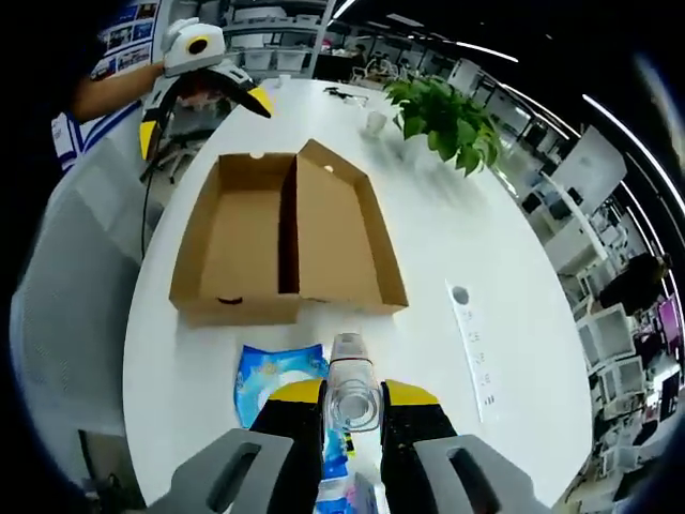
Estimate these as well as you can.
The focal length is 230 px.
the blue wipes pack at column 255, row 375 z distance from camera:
0.224 m
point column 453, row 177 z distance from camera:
0.685 m
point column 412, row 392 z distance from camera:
0.091 m
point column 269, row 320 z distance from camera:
0.274 m
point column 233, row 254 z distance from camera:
0.327 m
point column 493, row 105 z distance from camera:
3.640 m
